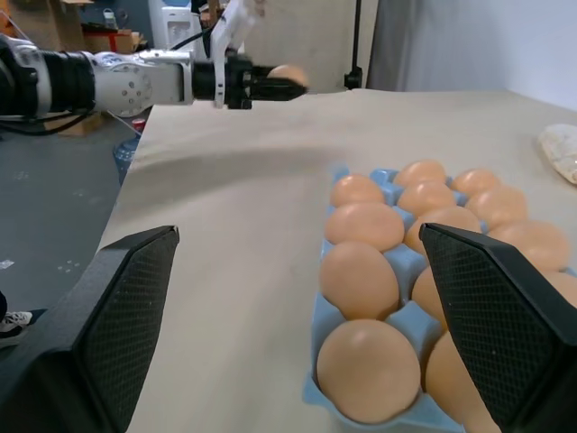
Q1. I'd like the distance from the camera to the egg near column 287, row 74. Measure in centimeters.
A1. It's roughly 41.1 centimeters from the lens.

Q2. I need to know which of the carton near column 407, row 319 and the spot at pixel column 334, row 253 is farther from the camera.
A2. The spot at pixel column 334, row 253, it's more distant.

Q3. Which of the spot at pixel column 164, row 217 and the spot at pixel column 399, row 269 is at the greater distance from the camera?
A3. The spot at pixel column 164, row 217, I'd say.

Q4. Checking: how far is the spot at pixel column 345, row 157 from my camera right now, in centimeters?
A4. Around 44.2 centimeters.

